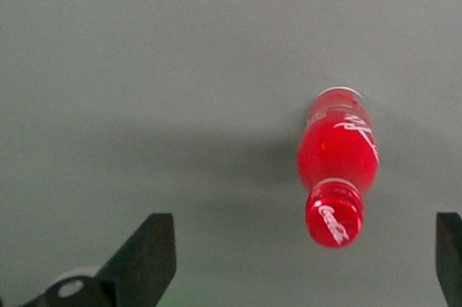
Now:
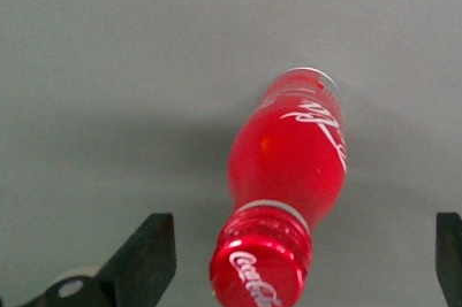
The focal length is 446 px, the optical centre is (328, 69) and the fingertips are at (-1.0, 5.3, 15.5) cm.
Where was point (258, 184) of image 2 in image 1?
[325, 170]
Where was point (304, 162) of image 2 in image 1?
[353, 157]
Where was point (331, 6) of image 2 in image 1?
[360, 38]
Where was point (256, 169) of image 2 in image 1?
[320, 162]
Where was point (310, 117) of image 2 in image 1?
[353, 126]
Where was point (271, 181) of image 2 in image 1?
[333, 169]
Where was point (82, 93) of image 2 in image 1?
[163, 110]
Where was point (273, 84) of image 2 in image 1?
[318, 101]
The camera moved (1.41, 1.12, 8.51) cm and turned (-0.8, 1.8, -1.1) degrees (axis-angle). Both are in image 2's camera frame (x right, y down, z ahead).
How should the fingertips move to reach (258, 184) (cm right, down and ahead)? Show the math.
In image 1: (325, 170)
Lens distortion: small
Without the rotation = (325, 170) rotated by (0.8, -1.8, 1.1) degrees = (309, 163)
Shift in x = 309 - 258 = 51 px
Pixels from centre = 309 - 328 = -19 px
Depth = (focal length · move right - pixels from centre · move ahead) / shift = (446 · 1.41 - (-19) · 8.51) / 51 = (628.86 - (-161.69)) / 51 = 790.55 / 51 = 15.5 cm
Right of the camera = (x - centre x) · depth / focal length = (258 - 328) · 15.5 / 446 = -2.4 cm
Down from the camera = (y - centre y) · depth / focal length = (184 - 69) · 15.5 / 446 = 4.0 cm
From the fingertips = (right, down, depth) - fingertips = (-2.4, 4.0, 15.5) - (-1.0, 5.3, 15.5) = (-1.4, -1.3, 0.0) cm
Between the fingers? maybe
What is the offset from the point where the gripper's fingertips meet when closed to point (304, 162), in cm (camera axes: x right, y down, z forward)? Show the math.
In image 1: (353, 157)
Lens distortion: small
Without the rotation = (353, 157) rotated by (0.8, -1.8, 1.1) degrees = (337, 151)
Shift in x = 337 - 304 = 33 px
Pixels from centre = 337 - 328 = 9 px
Depth = (focal length · move right - pixels from centre · move ahead) / shift = (446 · 1.41 - 9 · 8.51) / 33 = (628.86 - 76.59) / 33 = 552.27 / 33 = 16.7 cm
Right of the camera = (x - centre x) · depth / focal length = (304 - 328) · 16.7 / 446 = -0.9 cm
Down from the camera = (y - centre y) · depth / focal length = (162 - 69) · 16.7 / 446 = 3.5 cm
From the fingertips = (right, down, depth) - fingertips = (-0.9, 3.5, 16.7) - (-1.0, 5.3, 15.5) = (0.1, -1.8, 1.2) cm
Between the fingers? maybe
